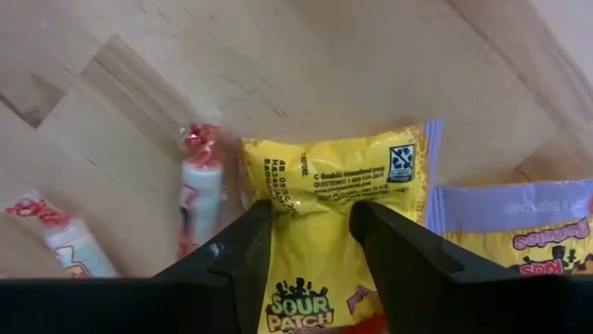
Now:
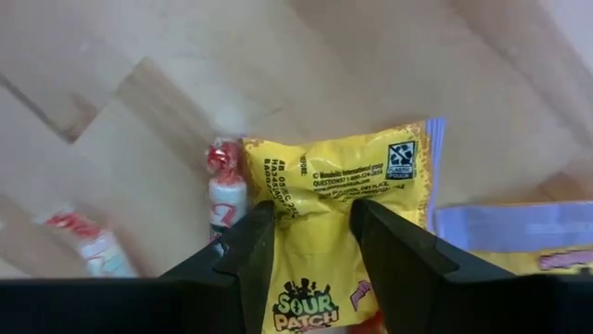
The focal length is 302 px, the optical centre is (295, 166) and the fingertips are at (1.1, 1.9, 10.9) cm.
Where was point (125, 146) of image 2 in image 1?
[92, 129]
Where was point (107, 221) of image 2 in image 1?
[76, 208]
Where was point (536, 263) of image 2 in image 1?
[512, 243]
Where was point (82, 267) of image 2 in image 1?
[51, 257]
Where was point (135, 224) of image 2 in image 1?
[107, 211]
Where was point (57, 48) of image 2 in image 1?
out of view
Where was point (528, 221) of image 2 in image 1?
[506, 201]
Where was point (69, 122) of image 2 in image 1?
[32, 105]
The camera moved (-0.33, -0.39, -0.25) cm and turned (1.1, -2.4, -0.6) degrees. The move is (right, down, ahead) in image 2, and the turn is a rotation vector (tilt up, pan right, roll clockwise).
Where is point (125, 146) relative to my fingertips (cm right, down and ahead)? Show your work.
Same point in image 1: (92, 129)
Lens distortion: small, but the shift is too small to rely on once the turn is undone
Depth by eye ≈ 10.5 cm
Right of the camera = (x - centre x) × depth / focal length = (125 - 295) × 10.5 / 302 = -5.9 cm
Down from the camera = (y - centre y) × depth / focal length = (146 - 166) × 10.5 / 302 = -0.7 cm
Offset = (right, down, depth) - fingertips = (-5.9, -0.7, 10.5) - (1.1, 1.9, 10.9) = (-7.0, -2.6, -0.4) cm
If I closed now, would that point be between the fingertips? no
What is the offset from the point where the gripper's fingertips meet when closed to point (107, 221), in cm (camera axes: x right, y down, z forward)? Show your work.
Same point in image 1: (76, 208)
Lens distortion: small
Corrected for the turn = (76, 208) rotated by (-1.1, 2.4, 0.6) degrees = (94, 210)
Shift in x = 94 - 107 = -13 px
Pixels from centre = 94 - 295 = -201 px
Depth = (focal length × move right - pixels from centre × move ahead) / shift = (302 × (-0.33) - (-201) × (-0.25)) / (-13) = (-99.66 - 50.25) / (-13) = -149.91 / (-13) = 11.5 cm
Right of the camera = (x - centre x) × depth / focal length = (107 - 295) × 11.5 / 302 = -7.2 cm
Down from the camera = (y - centre y) × depth / focal length = (221 - 166) × 11.5 / 302 = 2.1 cm
Offset = (right, down, depth) - fingertips = (-7.2, 2.1, 11.5) - (1.1, 1.9, 10.9) = (-8.3, 0.2, 0.6) cm
If I closed now, would that point be between the fingertips? no
